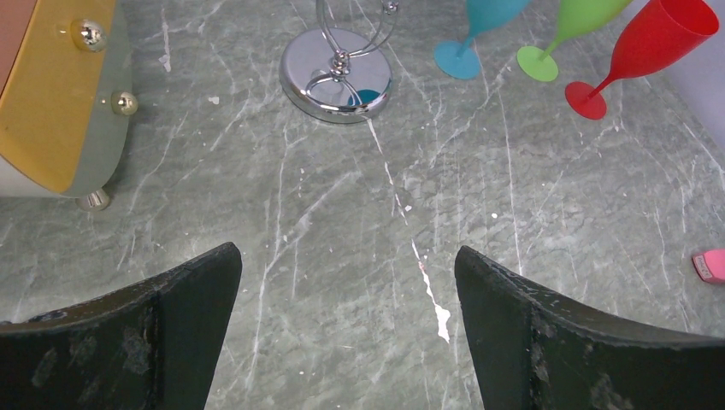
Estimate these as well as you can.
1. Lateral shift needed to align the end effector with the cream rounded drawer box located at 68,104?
left by 0.204 meters
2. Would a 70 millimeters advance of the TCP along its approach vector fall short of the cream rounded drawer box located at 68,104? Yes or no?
yes
